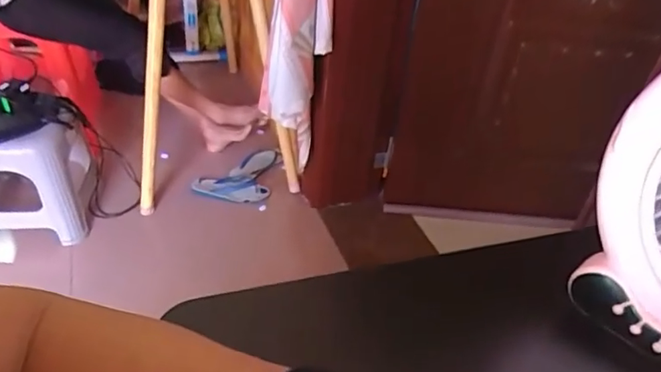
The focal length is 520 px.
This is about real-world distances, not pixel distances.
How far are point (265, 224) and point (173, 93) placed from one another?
0.545 meters

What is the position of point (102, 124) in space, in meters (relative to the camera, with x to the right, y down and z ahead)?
(-0.795, -0.215, 1.812)

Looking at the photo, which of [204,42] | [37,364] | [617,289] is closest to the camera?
[37,364]

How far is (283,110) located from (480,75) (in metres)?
0.571

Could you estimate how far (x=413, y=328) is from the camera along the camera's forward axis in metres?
0.438

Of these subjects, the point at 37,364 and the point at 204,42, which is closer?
the point at 37,364

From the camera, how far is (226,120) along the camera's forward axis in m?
1.787

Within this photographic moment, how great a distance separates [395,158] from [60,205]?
99.4 cm

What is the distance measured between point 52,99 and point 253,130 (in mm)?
623

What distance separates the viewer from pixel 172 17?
94.15 inches

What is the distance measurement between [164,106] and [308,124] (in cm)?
63.3

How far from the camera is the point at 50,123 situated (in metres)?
1.311

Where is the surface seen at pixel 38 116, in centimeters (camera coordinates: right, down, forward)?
(-72.8, -17.3, 129.8)

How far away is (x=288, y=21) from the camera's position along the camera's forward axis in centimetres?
129.5

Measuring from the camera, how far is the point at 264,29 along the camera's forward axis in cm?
148.8

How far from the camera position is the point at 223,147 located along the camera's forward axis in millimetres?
1849

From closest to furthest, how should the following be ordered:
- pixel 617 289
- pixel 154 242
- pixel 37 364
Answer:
pixel 37 364 < pixel 617 289 < pixel 154 242

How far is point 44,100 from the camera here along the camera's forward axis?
1353 millimetres

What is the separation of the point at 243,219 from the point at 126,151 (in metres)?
0.433

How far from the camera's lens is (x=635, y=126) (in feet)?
1.136

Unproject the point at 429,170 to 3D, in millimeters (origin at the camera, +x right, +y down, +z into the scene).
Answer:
(324, -51, 1697)

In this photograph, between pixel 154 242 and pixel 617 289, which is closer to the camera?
pixel 617 289

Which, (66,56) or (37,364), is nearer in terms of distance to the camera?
(37,364)
